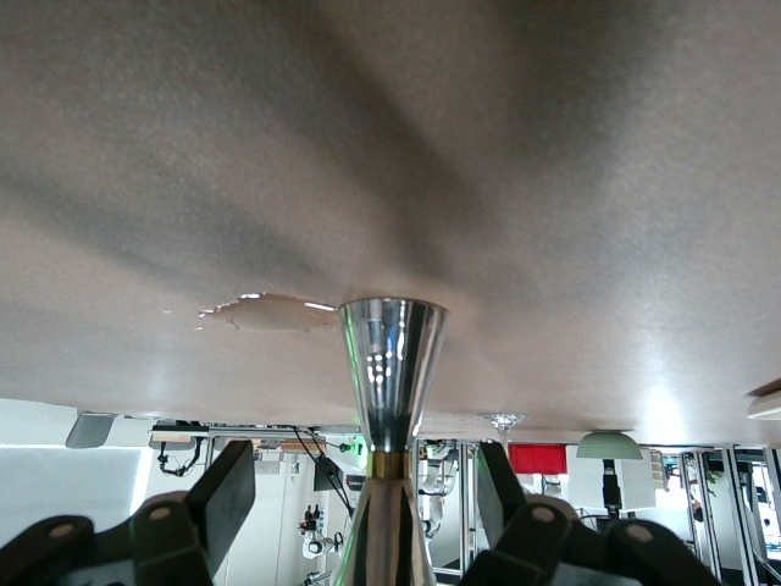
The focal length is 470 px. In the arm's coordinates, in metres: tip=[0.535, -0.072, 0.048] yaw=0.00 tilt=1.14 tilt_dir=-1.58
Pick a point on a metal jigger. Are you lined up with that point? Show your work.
Metal jigger: at (392, 368)
Spot straight below the gripper: (365, 438)
Gap right in the image ≈ 0.010 m
Gap up in the image ≈ 0.018 m
Image right, in the arm's axes = (cos(yaw), sin(yaw)) = (cos(0.00), sin(0.00)) = (1.000, 0.000)
Image up, in the arm's axes = (-sin(yaw), cos(yaw)) = (0.000, 1.000)
Move = gap right × image right + gap up × image up = 0.010 × (1.000, 0.000) + 0.018 × (0.000, 1.000) = (0.010, 0.018) m
New position = tip + move = (0.535, -0.072) + (0.010, 0.018) = (0.545, -0.054) m
Length of the move = √(0.010² + 0.018²) = 0.021 m
Lined up (within 0.02 m)? 0.021 ≥ 0.02, so no
